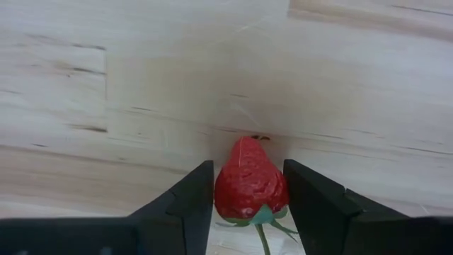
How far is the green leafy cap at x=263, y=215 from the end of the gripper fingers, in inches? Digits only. 1
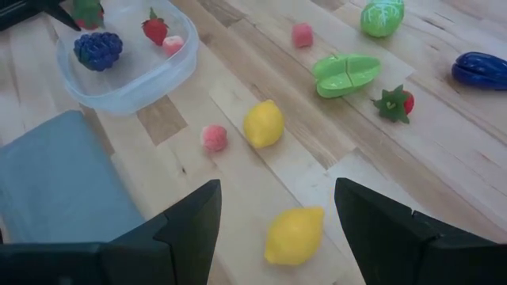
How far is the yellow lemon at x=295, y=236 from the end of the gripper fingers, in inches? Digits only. 5
